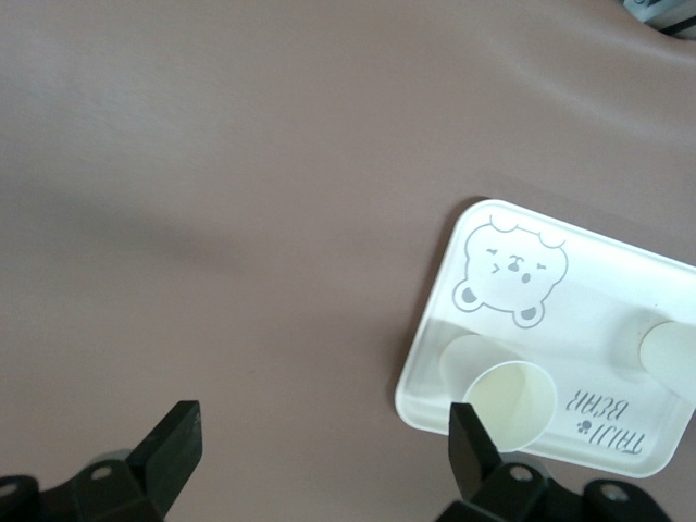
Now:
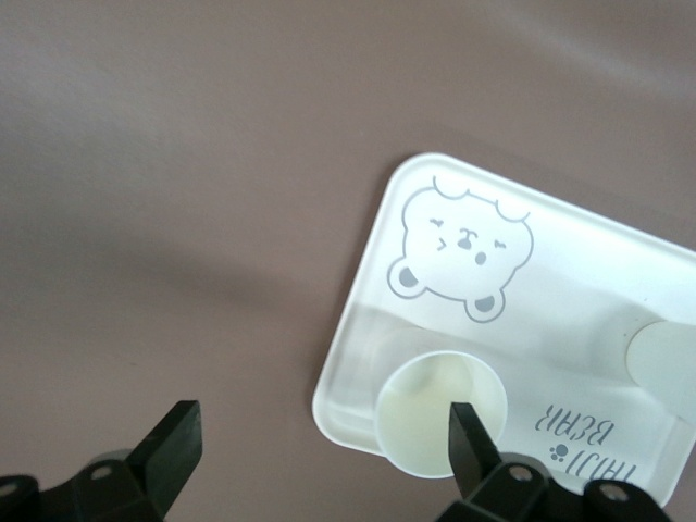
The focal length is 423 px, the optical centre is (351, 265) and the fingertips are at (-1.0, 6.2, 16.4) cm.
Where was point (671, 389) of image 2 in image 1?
[675, 378]
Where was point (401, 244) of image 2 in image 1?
[464, 269]
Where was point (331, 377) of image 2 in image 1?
[408, 376]
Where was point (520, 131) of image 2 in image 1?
[558, 175]
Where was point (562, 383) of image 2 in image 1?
[588, 372]
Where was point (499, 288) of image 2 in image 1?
[540, 301]
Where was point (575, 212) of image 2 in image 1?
[600, 239]
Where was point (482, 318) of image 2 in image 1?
[526, 324]
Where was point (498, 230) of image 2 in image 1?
[540, 255]
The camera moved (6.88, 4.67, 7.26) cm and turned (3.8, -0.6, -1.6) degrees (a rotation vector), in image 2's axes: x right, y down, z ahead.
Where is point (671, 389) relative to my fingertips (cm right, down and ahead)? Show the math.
Match in image 1: (675, 378)
Lens distortion: small
Without the rotation = (675, 378) rotated by (-3.8, 0.6, 1.6) degrees = (685, 419)
Shift in y = 419 − 389 = 30 px
Pixels from centre = 419 − 265 = 154 px
Depth = (focal length × move down − pixels from centre × move ahead) ÷ shift = (423 × 4.67 − 154 × 7.26) ÷ 30 = (1975.41 − 1118.04) ÷ 30 = 857.37 ÷ 30 = 28.6 cm
Right of the camera ≈ 21.9 cm
Down from the camera ≈ 8.5 cm
Offset = (right, down, depth) − fingertips = (21.9, 8.5, 28.6) − (-1.0, 6.2, 16.4) = (22.9, 2.3, 12.2) cm
Between the fingers? no
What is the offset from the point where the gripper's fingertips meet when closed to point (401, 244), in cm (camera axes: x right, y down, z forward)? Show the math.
Match in image 1: (464, 269)
Lens distortion: small
Without the rotation = (464, 269) rotated by (-3.8, 0.6, 1.6) degrees = (469, 300)
Shift in x = 469 − 401 = 68 px
Pixels from centre = 469 − 351 = 118 px
Depth = (focal length × move right − pixels from centre × move ahead) ÷ shift = (423 × 6.88 − 118 × 7.26) ÷ 68 = (2910.24 − 856.68) ÷ 68 = 2053.56 ÷ 68 = 30.2 cm
Right of the camera = (x − centre x) × depth ÷ focal length = (401 − 351) × 30.2 ÷ 423 = 3.6 cm
Down from the camera = (y − centre y) × depth ÷ focal length = (244 − 265) × 30.2 ÷ 423 = -1.5 cm
Offset = (right, down, depth) − fingertips = (3.6, -1.5, 30.2) − (-1.0, 6.2, 16.4) = (4.6, -7.7, 13.8) cm
Between the fingers? no
